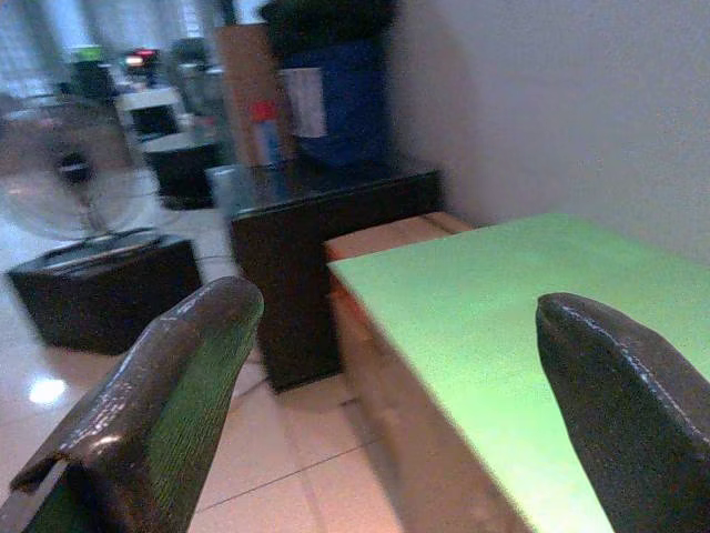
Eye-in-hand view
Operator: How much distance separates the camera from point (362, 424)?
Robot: about 104.8 centimeters
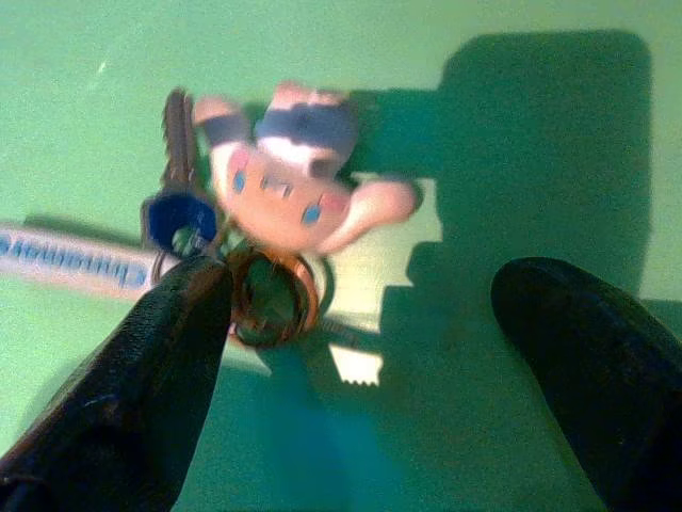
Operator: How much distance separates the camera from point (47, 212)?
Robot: about 12.2 centimeters
